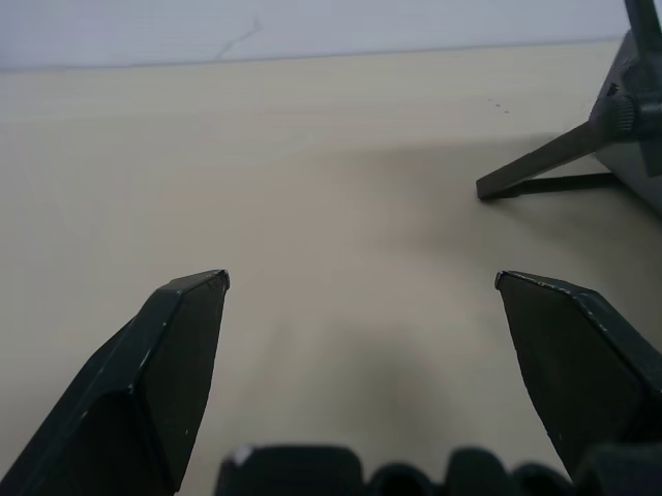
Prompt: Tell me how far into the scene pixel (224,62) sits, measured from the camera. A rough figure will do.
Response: 0.45 metres.

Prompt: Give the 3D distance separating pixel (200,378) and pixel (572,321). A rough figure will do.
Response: 0.07 metres.

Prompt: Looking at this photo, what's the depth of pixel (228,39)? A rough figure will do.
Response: 0.43 metres.

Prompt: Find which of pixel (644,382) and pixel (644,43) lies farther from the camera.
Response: Pixel (644,43).

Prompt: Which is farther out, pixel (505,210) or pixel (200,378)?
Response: Pixel (505,210).

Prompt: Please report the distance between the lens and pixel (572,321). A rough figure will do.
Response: 0.07 metres.

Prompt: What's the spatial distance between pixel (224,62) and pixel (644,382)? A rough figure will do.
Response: 0.48 metres.

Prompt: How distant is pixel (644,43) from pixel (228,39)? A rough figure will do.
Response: 0.41 metres.

